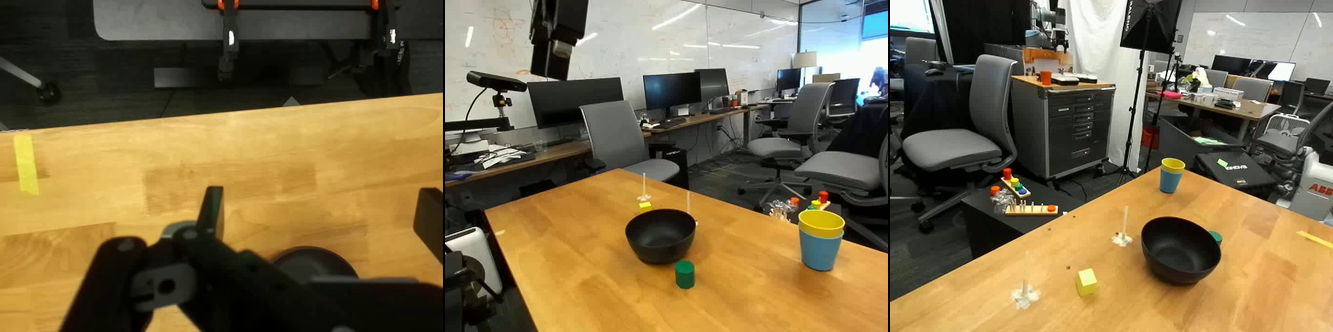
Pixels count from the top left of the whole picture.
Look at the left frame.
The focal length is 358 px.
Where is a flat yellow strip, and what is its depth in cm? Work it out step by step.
Position in the image: (26, 166)
Edge pixels: (21, 135), (30, 193)
Size in the image = √((30 - 21)² + (193 - 135)²) = 59 px
True size ≈ 8.7 cm
Distance = focal length × true size / size in the image = 358 × 8.7 / 59 = 52.8 cm
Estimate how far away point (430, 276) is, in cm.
61.3
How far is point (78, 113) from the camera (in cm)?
125.6
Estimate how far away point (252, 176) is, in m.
0.569
